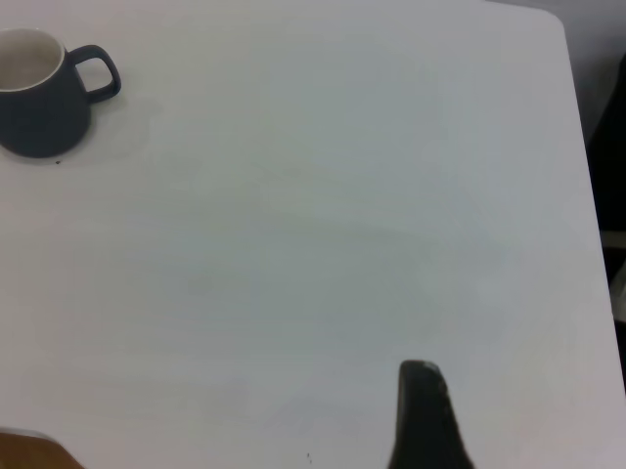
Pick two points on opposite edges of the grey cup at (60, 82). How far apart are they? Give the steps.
Physical size ≈ 10.2 cm
Edges: (60, 43), (60, 154)
Size in pixels = 154 − 43 = 111 px
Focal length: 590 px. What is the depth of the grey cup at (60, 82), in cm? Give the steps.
Distance from the camera = focal length × physical size ÷ size in pixels = 590 × 10.2 ÷ 111 = 54.2 cm
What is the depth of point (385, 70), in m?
0.649
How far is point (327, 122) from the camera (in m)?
0.607
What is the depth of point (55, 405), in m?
0.449
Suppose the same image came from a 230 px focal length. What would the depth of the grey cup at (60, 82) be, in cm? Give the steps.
Distance from the camera = focal length × physical size ÷ size in pixels = 230 × 10.2 ÷ 111 = 21.1 cm
